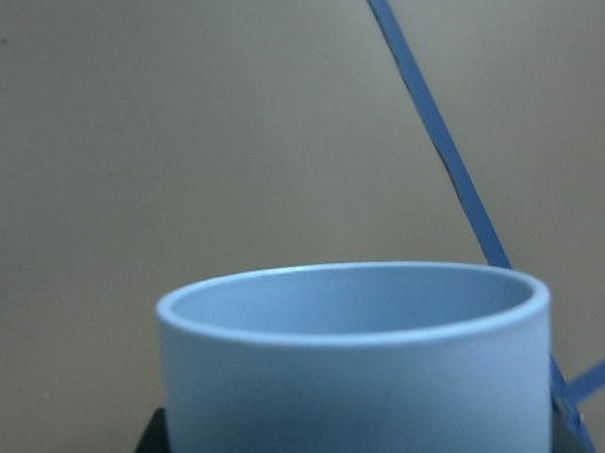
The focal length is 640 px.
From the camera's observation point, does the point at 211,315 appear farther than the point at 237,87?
No

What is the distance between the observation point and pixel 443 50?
0.918 feet

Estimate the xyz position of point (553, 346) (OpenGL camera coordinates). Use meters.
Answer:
(0.109, -0.052, -0.281)

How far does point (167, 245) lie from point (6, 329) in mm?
58

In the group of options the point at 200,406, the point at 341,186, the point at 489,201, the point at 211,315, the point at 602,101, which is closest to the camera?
the point at 200,406

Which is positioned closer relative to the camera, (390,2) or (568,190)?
(390,2)

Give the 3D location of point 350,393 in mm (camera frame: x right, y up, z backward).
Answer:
(8, -26, -102)

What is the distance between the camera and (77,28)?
0.742 ft

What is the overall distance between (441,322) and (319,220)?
0.087 metres

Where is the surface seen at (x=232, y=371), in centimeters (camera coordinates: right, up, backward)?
(-1.2, -2.4, -10.7)

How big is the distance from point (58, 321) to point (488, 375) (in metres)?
0.150

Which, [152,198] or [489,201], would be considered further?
[489,201]

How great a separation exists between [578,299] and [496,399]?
7.70 inches

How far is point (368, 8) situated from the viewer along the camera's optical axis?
26.9 cm

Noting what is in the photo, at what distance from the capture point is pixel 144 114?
0.231 metres

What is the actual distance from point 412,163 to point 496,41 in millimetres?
76

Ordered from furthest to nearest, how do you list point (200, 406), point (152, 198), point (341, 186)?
point (341, 186) → point (152, 198) → point (200, 406)

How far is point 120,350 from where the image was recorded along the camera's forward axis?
8.60 inches

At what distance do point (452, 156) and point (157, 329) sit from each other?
0.466 ft

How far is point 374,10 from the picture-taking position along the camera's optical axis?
269 millimetres

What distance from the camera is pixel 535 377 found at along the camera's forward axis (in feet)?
0.480

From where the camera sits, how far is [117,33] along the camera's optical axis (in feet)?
0.757

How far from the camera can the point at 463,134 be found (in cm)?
27.8
